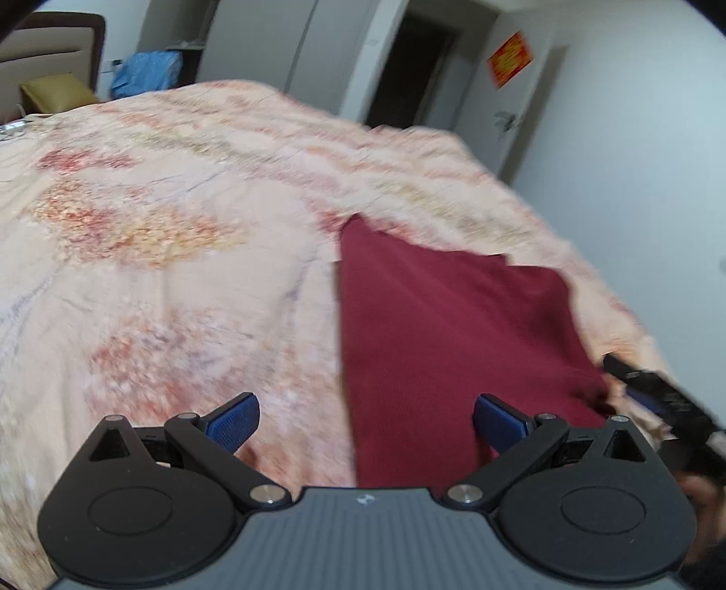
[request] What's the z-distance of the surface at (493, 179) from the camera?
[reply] 97.5 centimetres
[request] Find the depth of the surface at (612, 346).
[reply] 39.1 centimetres
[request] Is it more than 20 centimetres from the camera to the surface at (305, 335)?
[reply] Yes
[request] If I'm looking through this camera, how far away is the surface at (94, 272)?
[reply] 19.4 centimetres
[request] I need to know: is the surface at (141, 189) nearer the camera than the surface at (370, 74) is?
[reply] Yes
